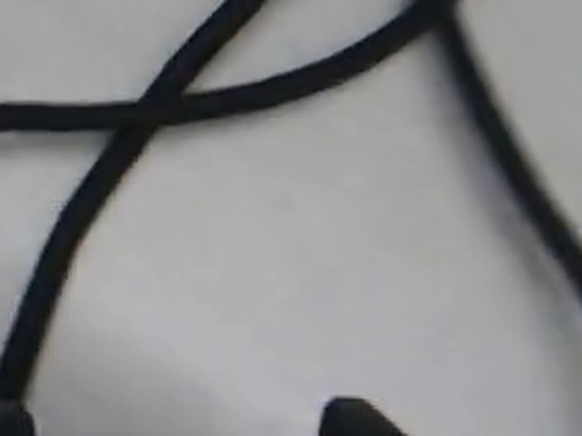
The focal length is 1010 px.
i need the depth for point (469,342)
220 mm
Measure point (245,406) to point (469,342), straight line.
49 mm
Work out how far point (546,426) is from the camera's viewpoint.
219 mm
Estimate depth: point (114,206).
214 mm
